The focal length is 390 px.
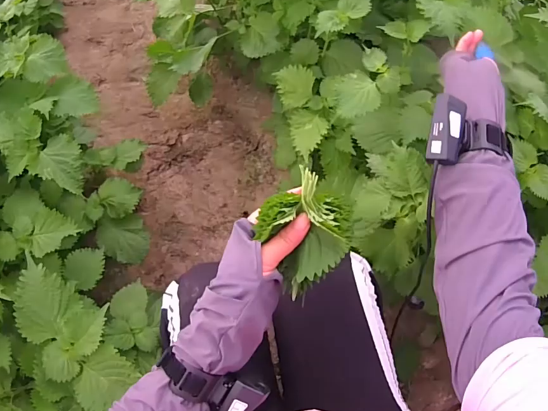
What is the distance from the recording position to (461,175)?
1.206ft

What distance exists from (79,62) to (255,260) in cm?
97.2

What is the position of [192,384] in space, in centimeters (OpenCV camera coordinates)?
(-7.3, 16.8, 33.2)

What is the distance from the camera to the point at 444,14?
19.35 inches

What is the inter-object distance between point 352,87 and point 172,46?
17.52 inches

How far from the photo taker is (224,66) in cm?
98.6

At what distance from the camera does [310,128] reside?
0.62 meters

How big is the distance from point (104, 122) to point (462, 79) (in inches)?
35.11

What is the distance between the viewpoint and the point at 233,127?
0.97 metres

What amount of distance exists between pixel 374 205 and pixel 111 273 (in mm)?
638

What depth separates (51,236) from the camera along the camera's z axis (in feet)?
1.66

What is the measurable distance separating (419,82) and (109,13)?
39.10 inches

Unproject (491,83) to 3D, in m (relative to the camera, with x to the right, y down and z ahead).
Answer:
(0.259, -0.137, 0.394)

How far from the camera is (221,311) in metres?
0.33

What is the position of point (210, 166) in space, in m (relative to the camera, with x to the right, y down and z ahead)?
(-0.154, -0.093, 0.947)

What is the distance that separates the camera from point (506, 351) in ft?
0.80

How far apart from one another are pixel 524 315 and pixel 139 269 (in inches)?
30.81

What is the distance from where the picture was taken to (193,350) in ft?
1.08
